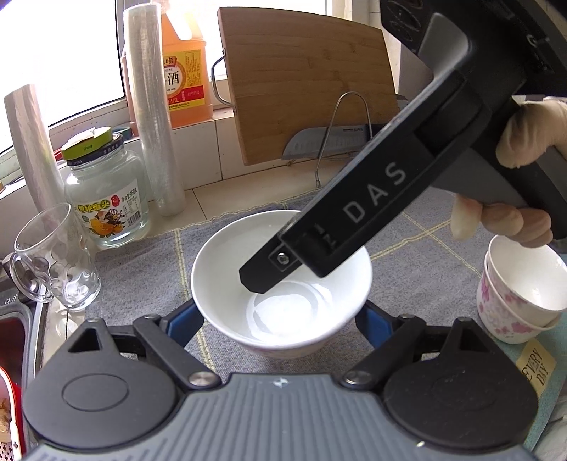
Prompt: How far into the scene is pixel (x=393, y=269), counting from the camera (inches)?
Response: 10.4 in from the camera.

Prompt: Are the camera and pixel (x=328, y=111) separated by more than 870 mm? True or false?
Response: False.

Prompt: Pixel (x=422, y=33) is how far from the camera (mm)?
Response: Depth: 86 mm.

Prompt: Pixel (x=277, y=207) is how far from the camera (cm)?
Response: About 35.6 cm.

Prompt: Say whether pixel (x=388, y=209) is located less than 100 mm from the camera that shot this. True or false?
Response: True.

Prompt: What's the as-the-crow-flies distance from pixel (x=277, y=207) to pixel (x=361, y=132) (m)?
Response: It comes to 0.211 m.

